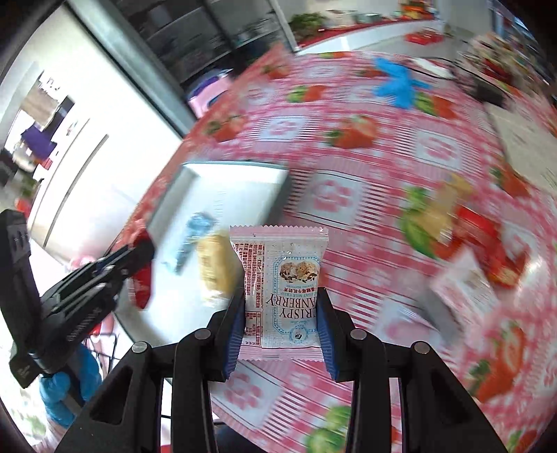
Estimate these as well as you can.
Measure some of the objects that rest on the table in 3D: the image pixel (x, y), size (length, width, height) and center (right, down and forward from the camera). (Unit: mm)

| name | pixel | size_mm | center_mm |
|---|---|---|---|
| gold snack packet | [437, 219] | [97, 40, 18] | [185, -27, 178] |

